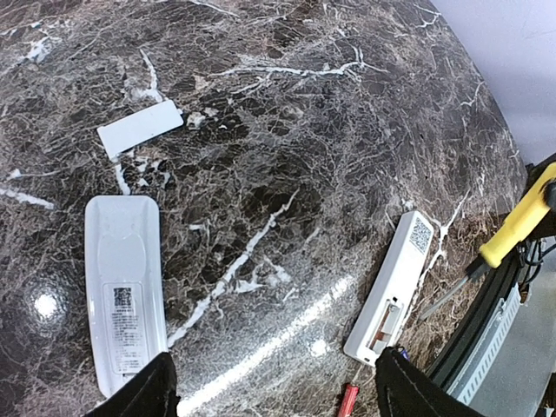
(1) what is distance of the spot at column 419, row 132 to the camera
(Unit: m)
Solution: 0.325 m
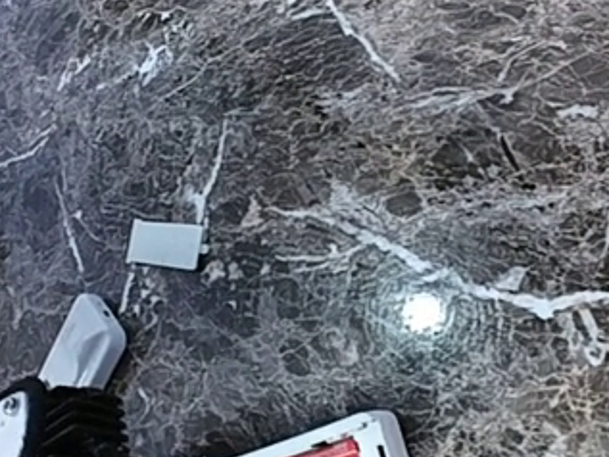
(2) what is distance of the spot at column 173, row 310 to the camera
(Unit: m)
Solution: 0.345 m
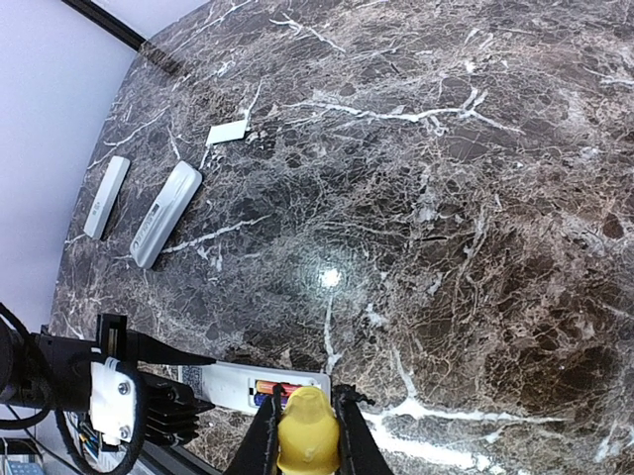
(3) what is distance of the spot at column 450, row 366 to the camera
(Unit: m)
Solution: 0.192 m
